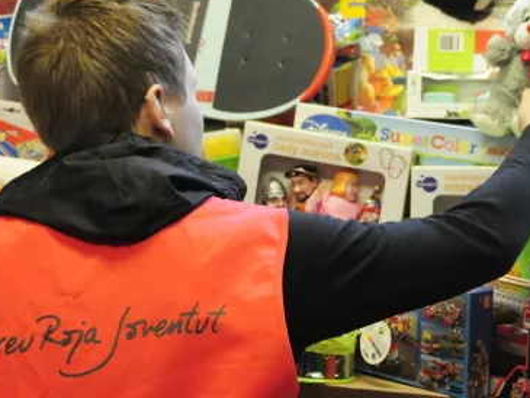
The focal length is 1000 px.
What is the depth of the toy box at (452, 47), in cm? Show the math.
Edges: (413, 31), (502, 33)
True size: about 15.7 cm
Apparent size = sqrt((502 - 413)^2 + (33 - 31)^2) = 89 px
Distance = focal length * true size / apparent size = 1000 * 15.7 / 89 = 176.4 cm
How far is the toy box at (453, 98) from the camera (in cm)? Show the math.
Edges: (406, 84), (490, 87)
True size: about 14.3 cm
Apparent size = sqrt((490 - 406)^2 + (87 - 84)^2) = 84 px
Distance = focal length * true size / apparent size = 1000 * 14.3 / 84 = 170.2 cm
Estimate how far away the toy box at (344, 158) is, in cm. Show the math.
Edges: (239, 159), (408, 188)
True size: about 27.1 cm
Apparent size = sqrt((408 - 239)^2 + (188 - 159)^2) = 171 px
Distance = focal length * true size / apparent size = 1000 * 27.1 / 171 = 158.5 cm
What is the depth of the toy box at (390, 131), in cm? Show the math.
Edges: (294, 122), (508, 153)
True size: about 33.8 cm
Apparent size = sqrt((508 - 294)^2 + (153 - 122)^2) = 216 px
Distance = focal length * true size / apparent size = 1000 * 33.8 / 216 = 156.5 cm
